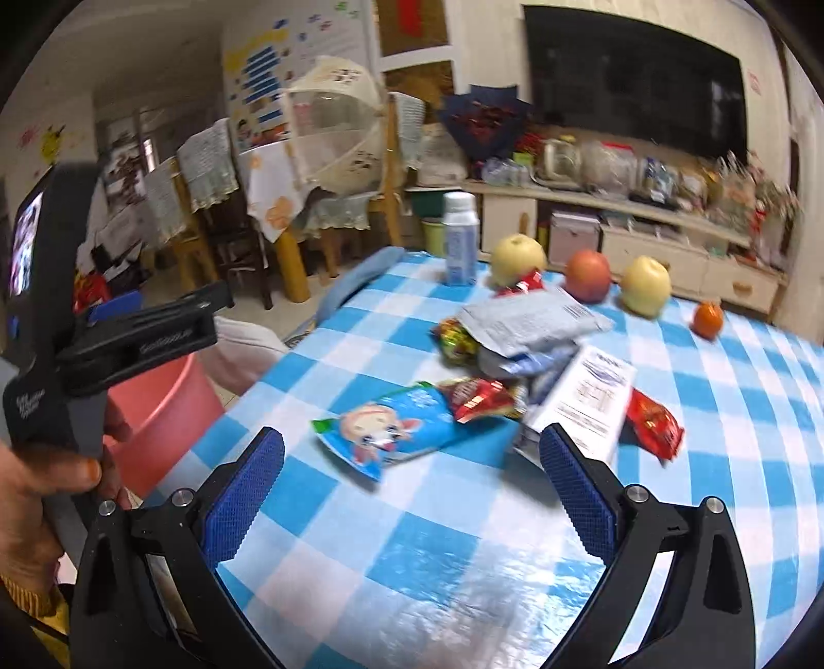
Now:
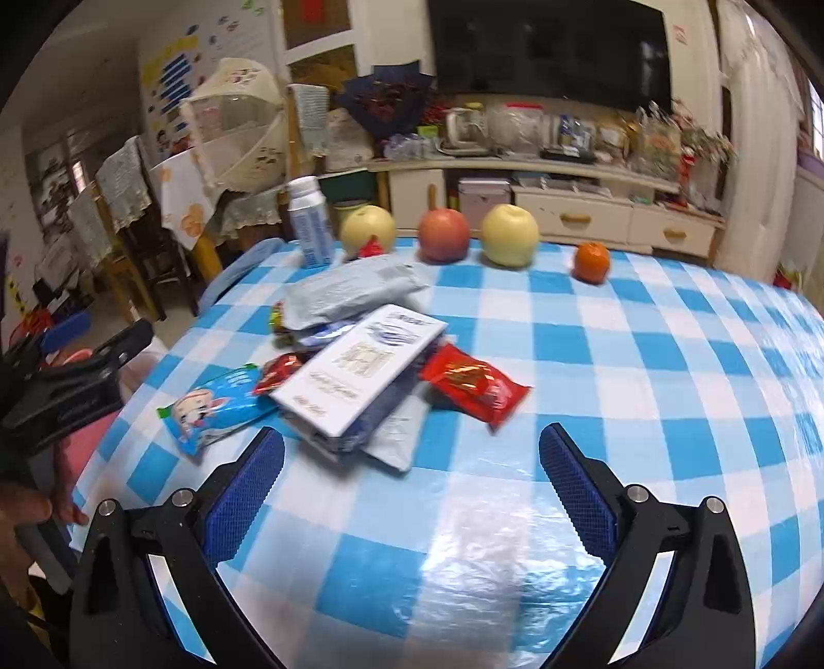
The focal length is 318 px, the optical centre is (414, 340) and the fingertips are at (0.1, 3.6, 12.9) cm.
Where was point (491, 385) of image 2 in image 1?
[668, 424]
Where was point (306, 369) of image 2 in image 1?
[552, 401]
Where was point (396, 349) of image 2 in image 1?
[614, 389]
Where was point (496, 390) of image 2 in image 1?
[671, 429]
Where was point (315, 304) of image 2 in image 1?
[518, 332]
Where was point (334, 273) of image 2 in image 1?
[517, 301]
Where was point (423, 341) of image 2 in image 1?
[629, 383]
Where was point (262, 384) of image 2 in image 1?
[470, 409]
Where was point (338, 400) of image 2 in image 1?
[592, 434]
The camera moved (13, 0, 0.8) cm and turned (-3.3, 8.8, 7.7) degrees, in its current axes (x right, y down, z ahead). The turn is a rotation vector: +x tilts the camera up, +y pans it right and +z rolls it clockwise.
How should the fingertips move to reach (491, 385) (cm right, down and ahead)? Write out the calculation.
Match in image 1: (668, 424)
Lens distortion: too large to triangulate
Estimated depth ≈ 21.6 cm
Right of the camera = (x − centre x) × depth / focal length = (491 − 414) × 21.6 / 318 = 5.2 cm
Down from the camera = (y − centre y) × depth / focal length = (385 − 340) × 21.6 / 318 = 3.1 cm
Offset = (right, down, depth) − fingertips = (5.2, 3.1, 21.6) − (0.1, 3.6, 12.9) = (5.1, -0.5, 8.7) cm
Between the fingers? no
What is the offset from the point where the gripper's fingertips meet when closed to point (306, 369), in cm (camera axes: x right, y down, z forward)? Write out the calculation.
Match in image 1: (552, 401)
Lens distortion: too large to triangulate
Estimated depth ≈ 19.2 cm
Right of the camera ≈ -6.8 cm
Down from the camera ≈ 1.8 cm
Offset = (right, down, depth) − fingertips = (-6.8, 1.8, 19.2) − (0.1, 3.6, 12.9) = (-6.9, -1.8, 6.3) cm
Between the fingers? no
